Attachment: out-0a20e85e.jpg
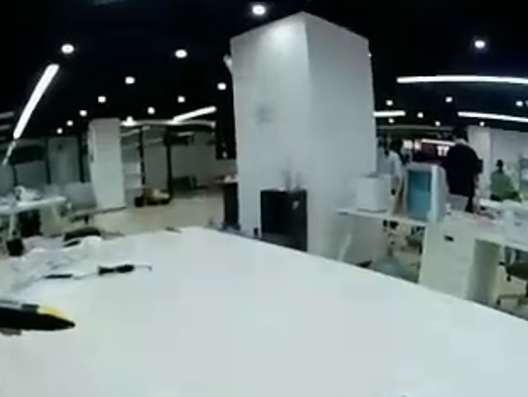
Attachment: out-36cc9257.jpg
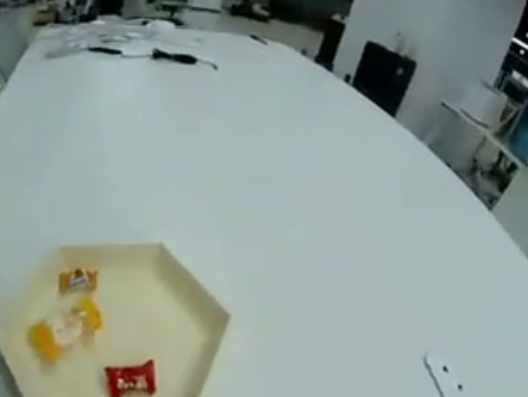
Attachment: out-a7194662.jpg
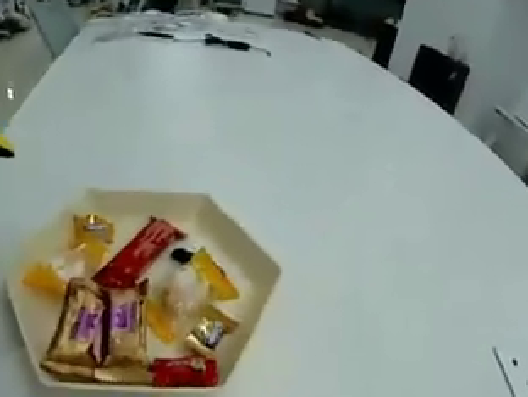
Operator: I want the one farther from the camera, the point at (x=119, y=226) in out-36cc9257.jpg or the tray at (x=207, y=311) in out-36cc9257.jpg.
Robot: The point at (x=119, y=226) in out-36cc9257.jpg sits farther back.
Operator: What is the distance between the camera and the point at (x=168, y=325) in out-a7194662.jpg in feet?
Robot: Somewhere near 0.8 feet.
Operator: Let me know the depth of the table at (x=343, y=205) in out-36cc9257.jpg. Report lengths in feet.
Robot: I'd estimate 2.0 feet.
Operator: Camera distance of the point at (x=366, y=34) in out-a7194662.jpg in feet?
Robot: Somewhere near 16.6 feet.
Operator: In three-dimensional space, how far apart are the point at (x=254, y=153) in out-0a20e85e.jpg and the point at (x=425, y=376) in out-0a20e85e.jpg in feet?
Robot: The distance is about 10.1 feet.
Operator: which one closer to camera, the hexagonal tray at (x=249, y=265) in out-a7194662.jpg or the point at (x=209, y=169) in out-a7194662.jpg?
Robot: I'd say the hexagonal tray at (x=249, y=265) in out-a7194662.jpg.
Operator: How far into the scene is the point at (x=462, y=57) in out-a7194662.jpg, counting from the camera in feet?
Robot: It's 7.4 feet away.
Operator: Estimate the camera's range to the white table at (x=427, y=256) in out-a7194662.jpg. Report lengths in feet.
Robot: Somewhere near 1.3 feet.
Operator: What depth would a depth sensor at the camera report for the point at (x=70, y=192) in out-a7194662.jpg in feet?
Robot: Somewhere near 1.2 feet.
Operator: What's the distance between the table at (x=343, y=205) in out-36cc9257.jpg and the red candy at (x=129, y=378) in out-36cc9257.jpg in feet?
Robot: Just about 1.5 feet.
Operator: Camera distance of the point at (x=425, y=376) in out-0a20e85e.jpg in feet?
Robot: Looks like 1.9 feet.
